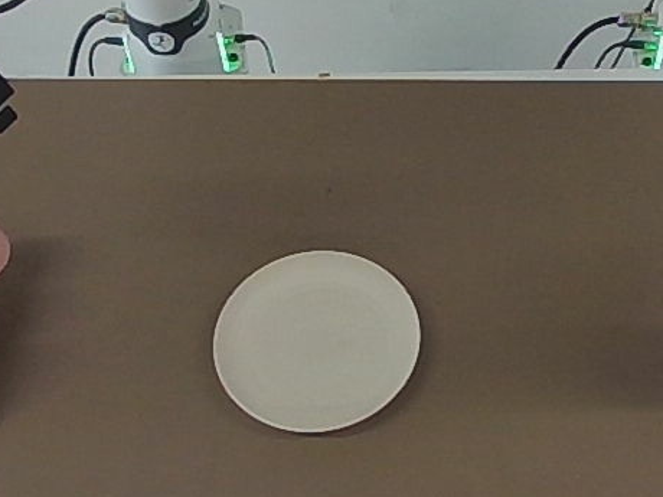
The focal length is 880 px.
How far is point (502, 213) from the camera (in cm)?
111.3
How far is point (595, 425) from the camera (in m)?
0.947
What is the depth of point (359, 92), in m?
1.235
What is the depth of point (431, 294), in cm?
103.9
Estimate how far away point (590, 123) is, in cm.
120.7
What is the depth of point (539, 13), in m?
1.955
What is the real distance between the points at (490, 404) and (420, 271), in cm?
18.9
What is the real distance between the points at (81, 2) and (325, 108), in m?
0.953
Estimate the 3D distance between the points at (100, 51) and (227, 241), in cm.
53.7
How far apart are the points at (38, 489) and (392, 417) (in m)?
0.366
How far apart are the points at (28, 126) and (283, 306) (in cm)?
46.3
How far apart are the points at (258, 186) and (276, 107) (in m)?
0.141
